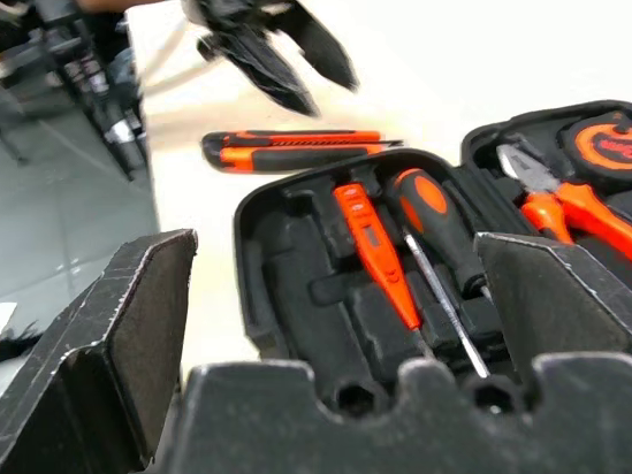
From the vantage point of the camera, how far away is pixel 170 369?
0.079 m

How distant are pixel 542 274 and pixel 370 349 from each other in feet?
0.479

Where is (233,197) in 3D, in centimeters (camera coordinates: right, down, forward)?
(-5.8, -2.8, 31.8)

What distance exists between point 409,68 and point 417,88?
0.035m

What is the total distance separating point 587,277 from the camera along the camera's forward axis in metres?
0.069

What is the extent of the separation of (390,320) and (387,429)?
179mm

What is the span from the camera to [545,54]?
1.318 ft

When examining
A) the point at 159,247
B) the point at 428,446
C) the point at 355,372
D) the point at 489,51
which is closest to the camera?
the point at 428,446

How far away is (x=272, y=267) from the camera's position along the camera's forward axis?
0.263 meters

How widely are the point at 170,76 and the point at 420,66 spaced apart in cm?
24.1

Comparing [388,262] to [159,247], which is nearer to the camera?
[159,247]

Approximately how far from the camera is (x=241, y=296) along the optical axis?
9.06 inches

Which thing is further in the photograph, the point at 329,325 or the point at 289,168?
the point at 289,168

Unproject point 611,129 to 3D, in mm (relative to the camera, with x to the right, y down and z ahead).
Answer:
(187, -68, 289)

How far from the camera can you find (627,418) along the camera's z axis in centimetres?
4.7

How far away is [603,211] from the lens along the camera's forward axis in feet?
0.808

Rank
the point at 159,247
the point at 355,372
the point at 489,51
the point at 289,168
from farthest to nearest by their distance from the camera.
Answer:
the point at 489,51, the point at 289,168, the point at 355,372, the point at 159,247

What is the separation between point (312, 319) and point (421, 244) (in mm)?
73

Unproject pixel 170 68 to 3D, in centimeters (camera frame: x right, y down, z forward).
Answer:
(-14.7, -17.2, 45.9)

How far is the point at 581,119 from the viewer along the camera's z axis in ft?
1.005

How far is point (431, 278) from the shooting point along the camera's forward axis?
0.237 metres

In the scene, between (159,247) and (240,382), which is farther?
(159,247)
